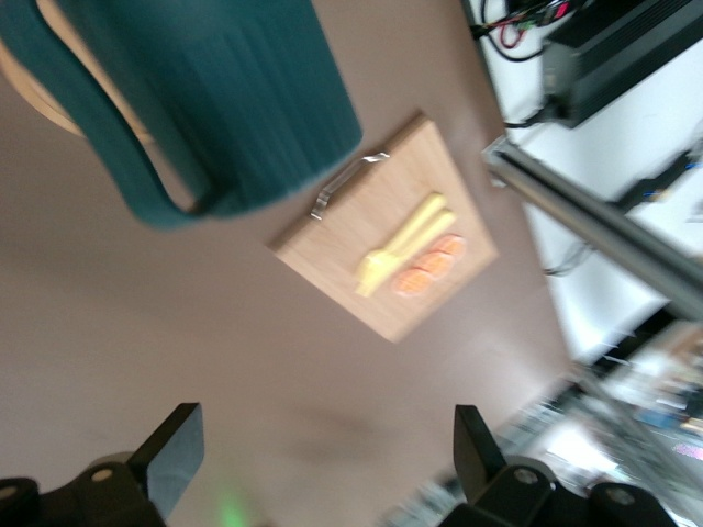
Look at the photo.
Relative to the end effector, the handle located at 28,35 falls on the left.
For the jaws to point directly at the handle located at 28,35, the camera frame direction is up.
